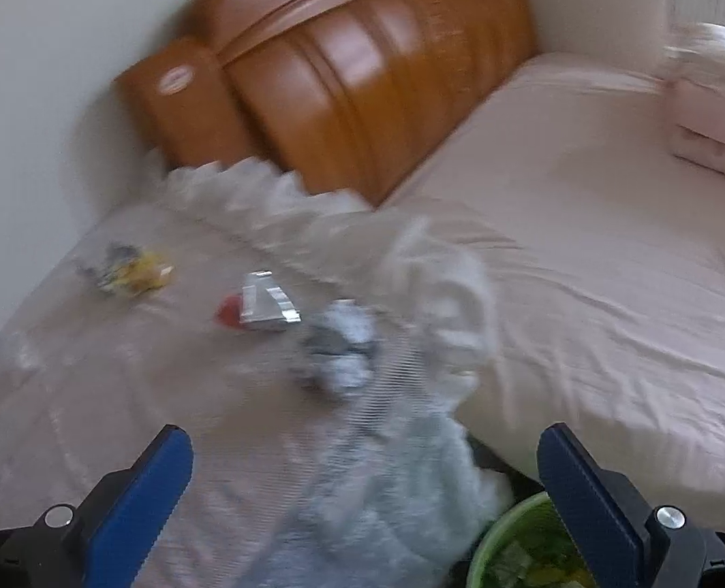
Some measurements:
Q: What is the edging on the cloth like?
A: Ruffled and frilly
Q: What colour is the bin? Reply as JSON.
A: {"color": "green"}
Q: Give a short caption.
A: Crumpled wrappers on a bedside surface
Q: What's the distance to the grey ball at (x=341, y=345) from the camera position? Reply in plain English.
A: From where the picture was taken, the grey ball at (x=341, y=345) is about 0.275 meters away.
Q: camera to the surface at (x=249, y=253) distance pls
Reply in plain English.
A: The surface at (x=249, y=253) sits 0.416 meters from the camera.
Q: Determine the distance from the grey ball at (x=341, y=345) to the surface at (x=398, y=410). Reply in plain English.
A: The distance separating the grey ball at (x=341, y=345) and the surface at (x=398, y=410) is roughly 0.083 meters.
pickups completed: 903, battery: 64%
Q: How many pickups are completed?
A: 903 pickups are completed.
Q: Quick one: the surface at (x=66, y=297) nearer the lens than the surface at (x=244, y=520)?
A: No
